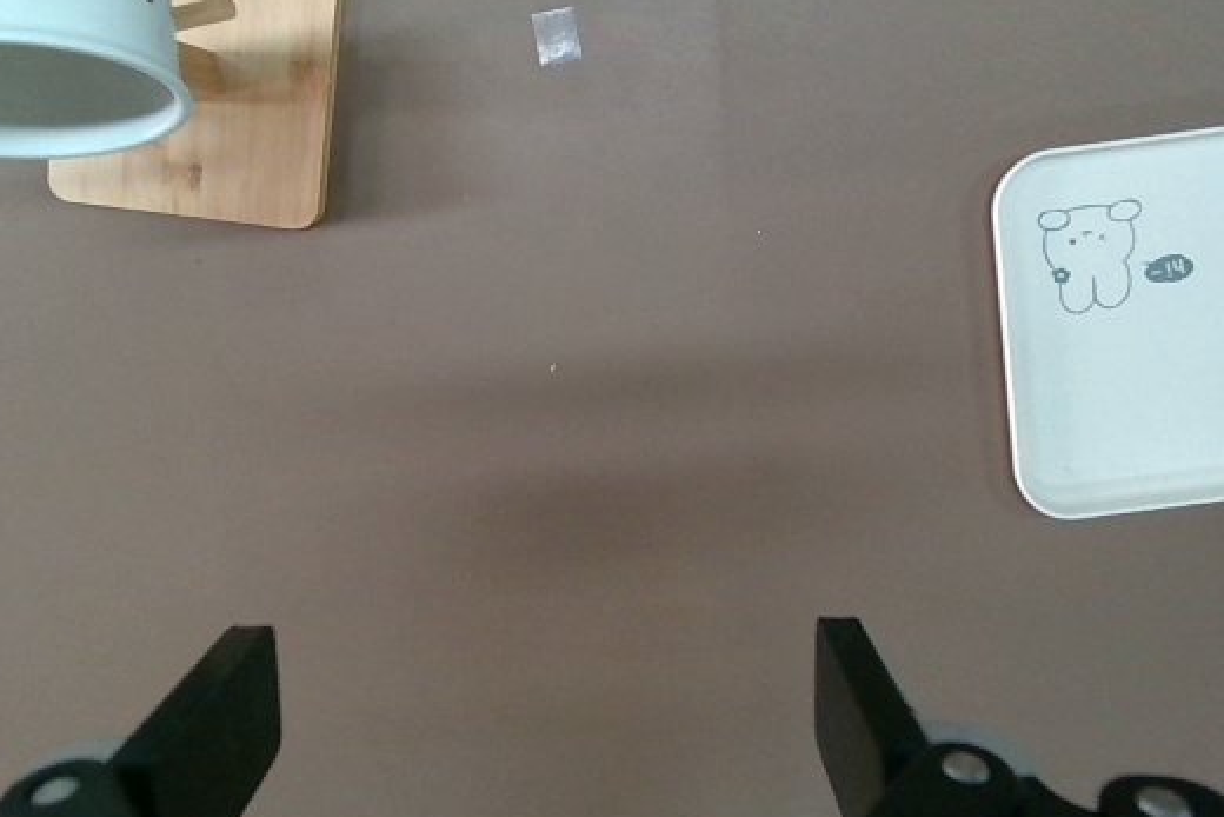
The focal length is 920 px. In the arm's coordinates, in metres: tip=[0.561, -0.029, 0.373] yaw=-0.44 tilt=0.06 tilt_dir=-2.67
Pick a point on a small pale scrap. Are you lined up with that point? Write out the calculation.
Small pale scrap: at (559, 41)
Going straight down, the gripper lands at: (617, 313)
Offset right in the image ≈ -0.032 m
Offset up in the image ≈ 0.159 m
Image right, in the arm's axes = (cos(yaw), sin(yaw)) = (cos(-0.44), sin(-0.44)) = (0.905, -0.426)
Image up, in the arm's axes = (-sin(yaw), cos(yaw)) = (0.426, 0.905)
Move = offset right × image right + offset up × image up = -0.032 × (0.905, -0.426) + 0.159 × (0.426, 0.905) = (0.039, 0.158) m
Target = tip + move = (0.561, -0.029) + (0.039, 0.158) = (0.600, 0.129) m
Length of the move = √(0.039² + 0.158²) = 0.163 m
Lined up (within 0.02 m)? 0.163 ≥ 0.02, so no
